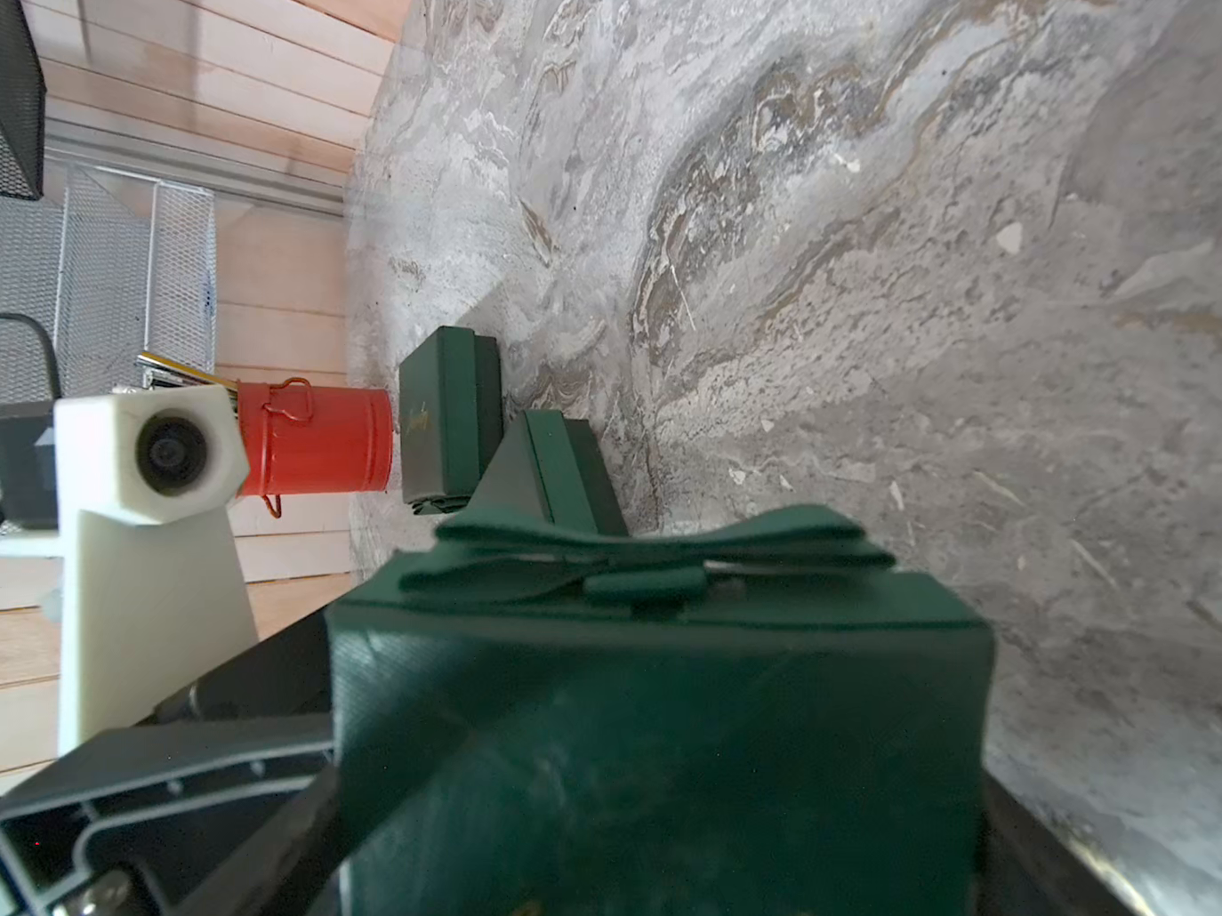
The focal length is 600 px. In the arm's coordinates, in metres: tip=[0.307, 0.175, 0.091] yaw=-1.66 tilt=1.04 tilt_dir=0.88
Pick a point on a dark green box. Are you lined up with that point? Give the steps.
Dark green box: pixel (450, 373)
Where the gripper would land if lowered straight down: (659, 770)
Error right in the image ≈ -0.245 m
Error up in the image ≈ 0.090 m
Image right, in the arm's axes = (cos(yaw), sin(yaw)) = (cos(-1.66), sin(-1.66)) = (-0.089, -0.996)
Image up, in the arm's axes = (-sin(yaw), cos(yaw)) = (0.996, -0.089)
Move = error right · image right + error up · image up = -0.245 · (-0.089, -0.996) + 0.090 · (0.996, -0.089) = (0.111, 0.236) m
New position = tip + move = (0.307, 0.175) + (0.111, 0.236) = (0.418, 0.411) m
Length of the move = √(0.111² + 0.236²) = 0.261 m
Lined up (within 0.02 m)? 0.261 ≥ 0.02, so no
